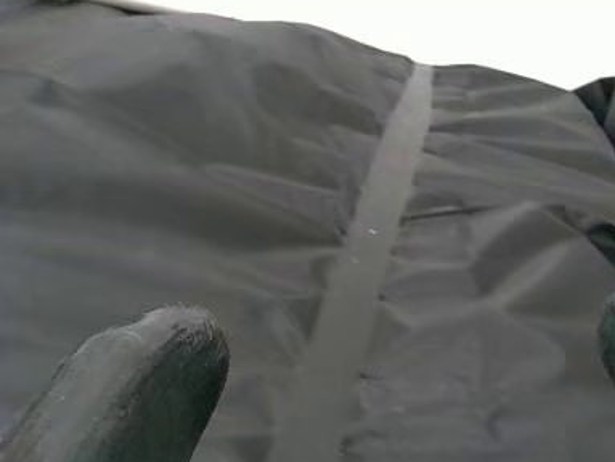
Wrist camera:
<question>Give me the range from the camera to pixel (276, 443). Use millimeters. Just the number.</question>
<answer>164</answer>
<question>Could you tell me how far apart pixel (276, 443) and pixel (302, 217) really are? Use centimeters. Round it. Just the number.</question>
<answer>11</answer>
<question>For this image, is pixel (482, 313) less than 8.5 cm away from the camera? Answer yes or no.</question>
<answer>No.</answer>
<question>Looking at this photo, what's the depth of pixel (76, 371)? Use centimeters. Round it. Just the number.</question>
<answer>7</answer>
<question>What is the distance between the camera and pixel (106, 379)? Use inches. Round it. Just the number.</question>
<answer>3</answer>
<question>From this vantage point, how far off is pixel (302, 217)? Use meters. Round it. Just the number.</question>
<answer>0.26</answer>
